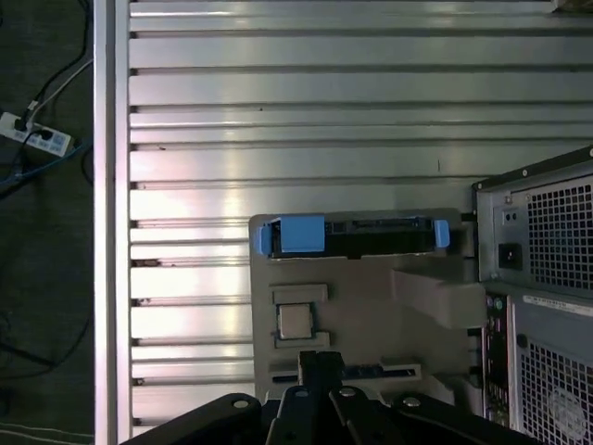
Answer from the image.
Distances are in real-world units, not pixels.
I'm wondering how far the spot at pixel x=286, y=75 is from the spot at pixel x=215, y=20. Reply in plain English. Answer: It's about 9.7 cm.
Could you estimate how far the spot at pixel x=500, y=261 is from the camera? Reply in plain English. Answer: Somewhere near 35.6 cm.
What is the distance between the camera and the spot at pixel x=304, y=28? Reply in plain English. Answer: About 39.1 cm.
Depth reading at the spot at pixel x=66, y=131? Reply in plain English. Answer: That's 122.3 cm.
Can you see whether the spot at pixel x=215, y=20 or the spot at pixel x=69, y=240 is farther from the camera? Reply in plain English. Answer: The more distant is the spot at pixel x=69, y=240.
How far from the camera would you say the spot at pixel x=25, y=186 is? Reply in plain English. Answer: 120.6 cm from the camera.
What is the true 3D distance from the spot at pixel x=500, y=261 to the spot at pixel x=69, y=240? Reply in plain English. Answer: They're about 127.0 cm apart.
